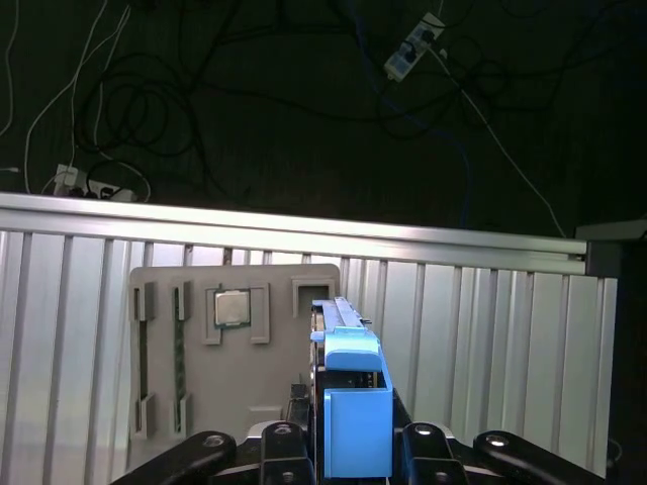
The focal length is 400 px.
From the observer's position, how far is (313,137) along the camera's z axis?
125.5 cm

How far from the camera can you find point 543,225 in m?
1.296

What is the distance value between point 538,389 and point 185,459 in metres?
0.430

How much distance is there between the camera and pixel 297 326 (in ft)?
1.316

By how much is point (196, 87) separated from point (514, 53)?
1024 mm

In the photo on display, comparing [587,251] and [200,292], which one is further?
[587,251]

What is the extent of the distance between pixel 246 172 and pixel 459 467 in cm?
121.5

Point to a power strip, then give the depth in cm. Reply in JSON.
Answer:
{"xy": [414, 45], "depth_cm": 126.4}

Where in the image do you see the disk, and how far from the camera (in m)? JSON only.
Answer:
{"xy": [349, 348], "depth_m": 0.132}

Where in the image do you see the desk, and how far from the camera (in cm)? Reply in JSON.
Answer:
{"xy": [484, 344], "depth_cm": 42.1}

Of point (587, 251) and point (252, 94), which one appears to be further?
point (252, 94)

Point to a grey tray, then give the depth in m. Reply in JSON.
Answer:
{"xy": [243, 394], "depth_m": 0.396}

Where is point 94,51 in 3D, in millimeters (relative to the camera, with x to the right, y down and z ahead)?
(-711, -611, 1226)

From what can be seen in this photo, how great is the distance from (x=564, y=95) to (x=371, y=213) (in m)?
0.751

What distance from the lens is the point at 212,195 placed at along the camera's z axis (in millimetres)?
1236

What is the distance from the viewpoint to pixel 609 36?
1.308m

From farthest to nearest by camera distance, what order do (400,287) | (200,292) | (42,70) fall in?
(42,70)
(400,287)
(200,292)

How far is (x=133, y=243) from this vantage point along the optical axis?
0.401 meters

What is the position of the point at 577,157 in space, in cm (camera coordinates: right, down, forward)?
(83.5, -29.8, 130.0)

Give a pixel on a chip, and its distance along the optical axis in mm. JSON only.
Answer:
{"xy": [229, 307], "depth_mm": 389}

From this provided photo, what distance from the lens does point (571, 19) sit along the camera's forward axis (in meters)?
1.300

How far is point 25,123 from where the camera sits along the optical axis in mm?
1212
